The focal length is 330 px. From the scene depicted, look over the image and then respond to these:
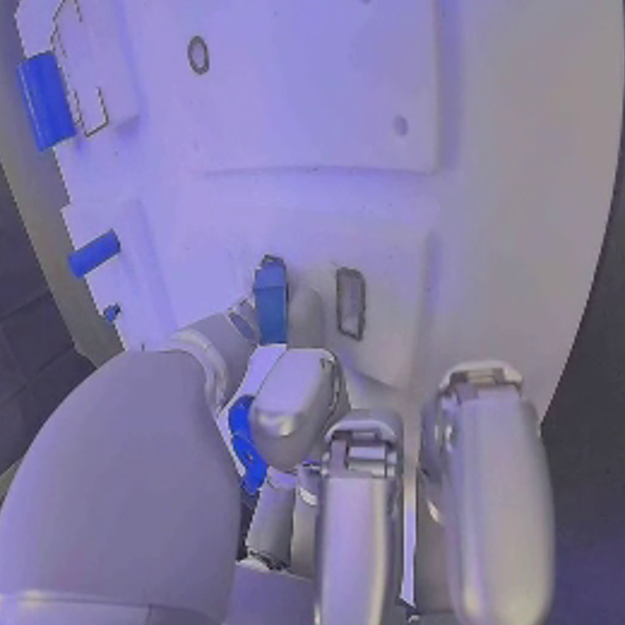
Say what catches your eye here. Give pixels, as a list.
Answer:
- small blue peg (243, 441)

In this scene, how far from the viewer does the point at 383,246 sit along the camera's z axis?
111 millimetres

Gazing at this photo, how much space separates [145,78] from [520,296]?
0.181 m

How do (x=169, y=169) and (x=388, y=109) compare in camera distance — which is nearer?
(x=388, y=109)

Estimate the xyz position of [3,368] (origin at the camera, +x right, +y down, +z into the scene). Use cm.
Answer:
(-110.0, 12.1, 79.8)

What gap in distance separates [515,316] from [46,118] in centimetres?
30.0

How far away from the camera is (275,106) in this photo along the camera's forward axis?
110 millimetres

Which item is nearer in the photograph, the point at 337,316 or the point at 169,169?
the point at 337,316

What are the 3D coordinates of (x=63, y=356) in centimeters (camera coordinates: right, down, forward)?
(-100.5, 11.5, 104.7)

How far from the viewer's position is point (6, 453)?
810mm

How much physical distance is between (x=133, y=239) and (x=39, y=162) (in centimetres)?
25.6

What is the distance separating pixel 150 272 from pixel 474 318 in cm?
20.3

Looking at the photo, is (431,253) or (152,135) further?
(152,135)

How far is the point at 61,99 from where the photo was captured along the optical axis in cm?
18.3

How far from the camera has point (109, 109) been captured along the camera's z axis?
0.473 feet

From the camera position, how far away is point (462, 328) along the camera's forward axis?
112mm

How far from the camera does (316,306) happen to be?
0.131 meters

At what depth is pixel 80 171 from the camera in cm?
22.8
